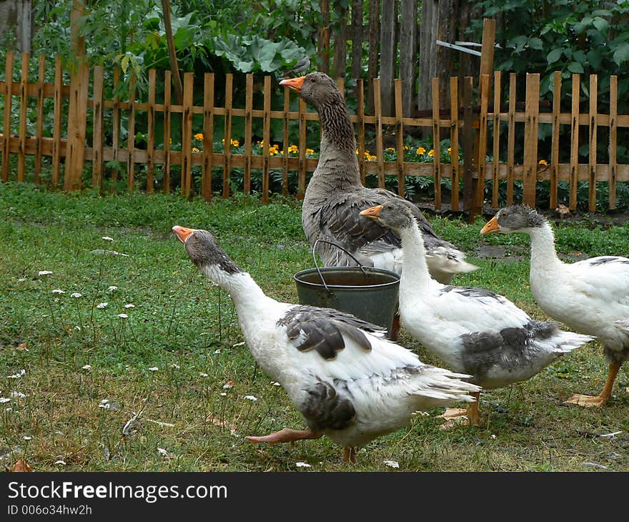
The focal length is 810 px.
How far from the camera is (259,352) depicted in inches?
169

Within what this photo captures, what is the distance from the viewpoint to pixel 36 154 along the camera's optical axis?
11.7m

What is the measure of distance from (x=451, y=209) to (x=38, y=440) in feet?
25.7

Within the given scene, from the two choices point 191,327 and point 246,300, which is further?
point 191,327

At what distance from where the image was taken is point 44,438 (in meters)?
4.29

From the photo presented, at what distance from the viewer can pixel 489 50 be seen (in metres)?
11.0

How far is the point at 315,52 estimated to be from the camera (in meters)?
14.4

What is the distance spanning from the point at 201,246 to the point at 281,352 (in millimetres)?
813

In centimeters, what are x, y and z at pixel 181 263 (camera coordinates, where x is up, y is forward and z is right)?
(-3, 824, -136)

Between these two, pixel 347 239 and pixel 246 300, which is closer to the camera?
pixel 246 300

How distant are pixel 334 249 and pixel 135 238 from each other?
3.44 meters

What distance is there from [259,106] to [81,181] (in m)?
3.58

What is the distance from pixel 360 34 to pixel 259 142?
12.1 ft

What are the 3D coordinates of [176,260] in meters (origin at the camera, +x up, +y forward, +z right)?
(0.00, 8.34, -1.42)

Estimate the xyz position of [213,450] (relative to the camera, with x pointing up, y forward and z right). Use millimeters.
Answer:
(-1006, 4305, -538)

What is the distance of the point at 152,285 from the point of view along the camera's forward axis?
743 centimetres

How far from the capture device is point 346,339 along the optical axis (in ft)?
13.6

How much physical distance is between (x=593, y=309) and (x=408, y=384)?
71.4 inches

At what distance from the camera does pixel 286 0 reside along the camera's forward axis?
1335 cm

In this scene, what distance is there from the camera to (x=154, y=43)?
12.0 meters
